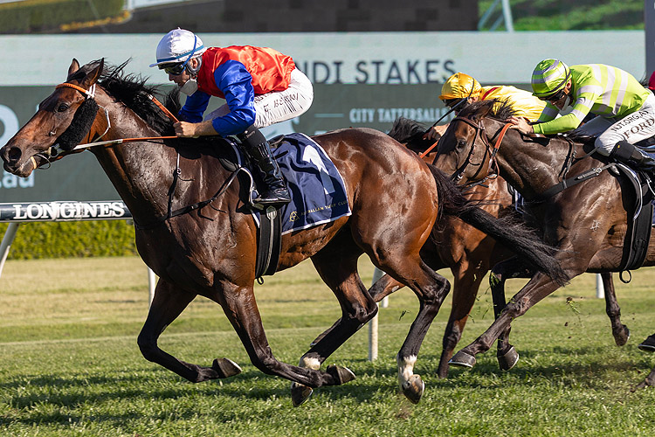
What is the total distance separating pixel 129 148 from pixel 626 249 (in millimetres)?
3439

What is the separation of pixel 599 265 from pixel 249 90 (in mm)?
2906

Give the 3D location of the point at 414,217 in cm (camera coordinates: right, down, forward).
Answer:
(45, -1, 857)

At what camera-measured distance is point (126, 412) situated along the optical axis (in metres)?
8.41

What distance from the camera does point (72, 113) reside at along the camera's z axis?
7.12 meters

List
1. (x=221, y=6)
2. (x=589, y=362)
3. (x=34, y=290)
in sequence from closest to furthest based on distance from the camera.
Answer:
(x=589, y=362) → (x=221, y=6) → (x=34, y=290)

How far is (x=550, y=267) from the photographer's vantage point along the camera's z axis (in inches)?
348

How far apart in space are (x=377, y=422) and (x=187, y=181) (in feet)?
4.74

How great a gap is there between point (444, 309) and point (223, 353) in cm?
752

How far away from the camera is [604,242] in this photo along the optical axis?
31.4 feet

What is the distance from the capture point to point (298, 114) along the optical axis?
879 centimetres

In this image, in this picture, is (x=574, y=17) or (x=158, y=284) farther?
(x=574, y=17)

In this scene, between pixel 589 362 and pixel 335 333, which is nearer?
pixel 335 333

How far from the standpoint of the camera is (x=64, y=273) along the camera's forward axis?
28.4m

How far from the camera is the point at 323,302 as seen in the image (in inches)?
893

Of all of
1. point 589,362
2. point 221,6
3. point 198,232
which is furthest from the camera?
point 221,6

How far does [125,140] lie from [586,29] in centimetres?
1214

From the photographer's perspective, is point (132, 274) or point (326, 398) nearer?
point (326, 398)

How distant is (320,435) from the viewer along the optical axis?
724cm

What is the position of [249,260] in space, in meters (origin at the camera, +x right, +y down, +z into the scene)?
(-0.36, 0.20, 7.66)

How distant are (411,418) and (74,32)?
443 inches

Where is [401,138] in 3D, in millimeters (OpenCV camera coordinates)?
(503, -544, 11180)

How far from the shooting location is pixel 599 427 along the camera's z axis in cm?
734
